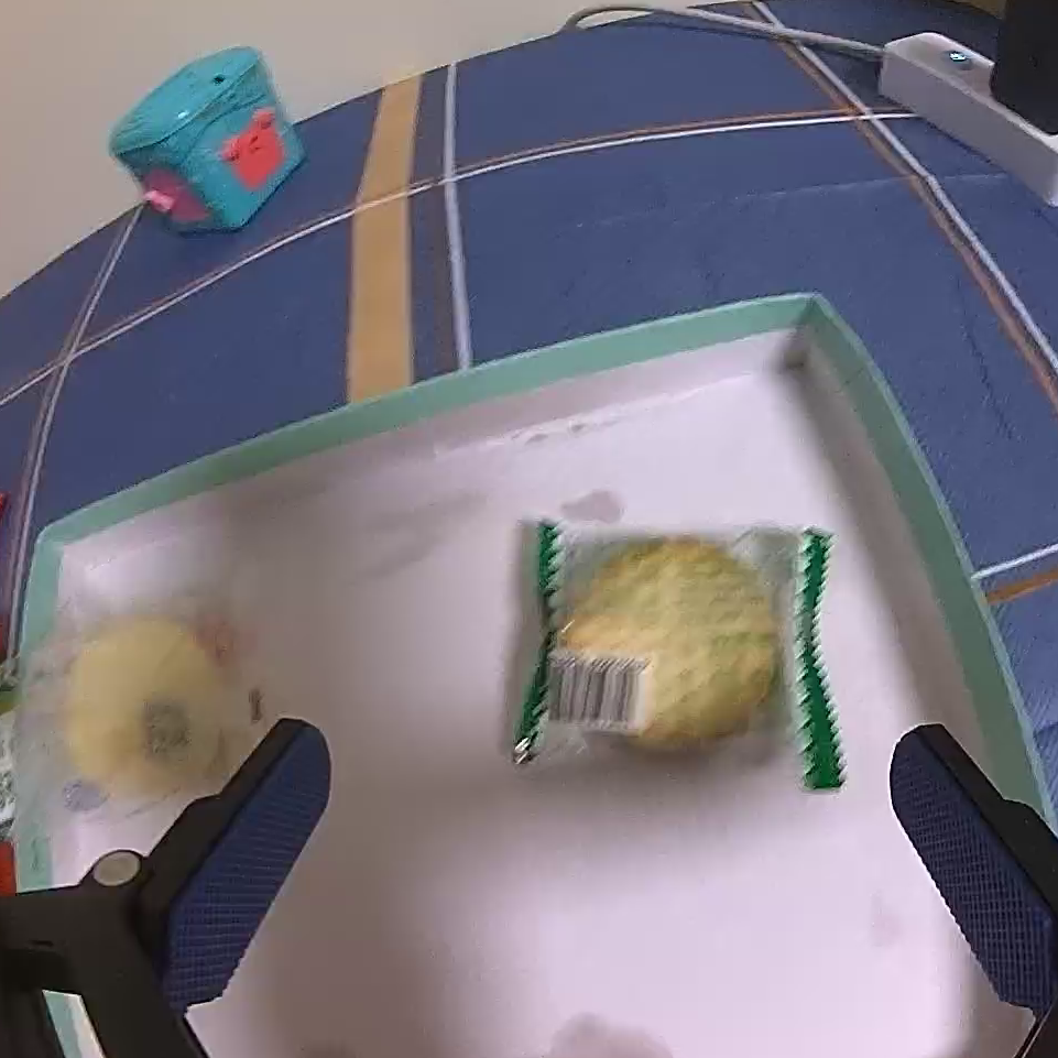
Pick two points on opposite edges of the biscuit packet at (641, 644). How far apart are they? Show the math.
True size ≈ 6.7 cm
Edge pixels: (541, 636), (820, 660)
Size in the image = √((820 − 541)² + (660 − 636)²) = 280 px
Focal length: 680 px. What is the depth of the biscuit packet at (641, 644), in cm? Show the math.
Distance = focal length × true size ÷ size in the image = 680 × 6.7 ÷ 280 = 16.3 cm
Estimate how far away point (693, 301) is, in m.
0.22
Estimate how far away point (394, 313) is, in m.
0.24
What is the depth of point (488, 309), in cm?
23.5
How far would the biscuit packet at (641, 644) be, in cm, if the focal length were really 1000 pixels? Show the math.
Distance = focal length × true size ÷ size in the image = 1000 × 6.7 ÷ 280 = 23.9 cm
